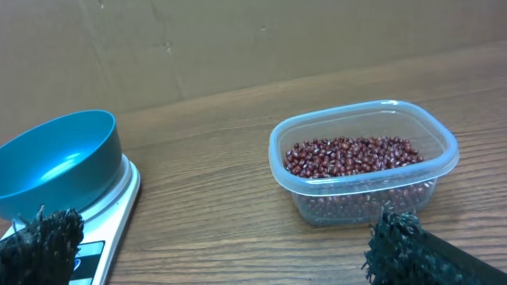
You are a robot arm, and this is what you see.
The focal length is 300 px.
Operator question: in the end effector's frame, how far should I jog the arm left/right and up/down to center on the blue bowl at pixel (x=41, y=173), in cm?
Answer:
26.1 to the left, 17.0 down
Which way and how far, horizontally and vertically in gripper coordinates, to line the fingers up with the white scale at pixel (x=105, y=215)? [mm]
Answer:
144 to the left, 176 down
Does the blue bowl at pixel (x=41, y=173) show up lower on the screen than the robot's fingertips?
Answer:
no
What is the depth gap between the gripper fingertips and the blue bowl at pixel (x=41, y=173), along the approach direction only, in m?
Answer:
0.268
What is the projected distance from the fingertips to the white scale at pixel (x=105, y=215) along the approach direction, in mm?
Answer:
193
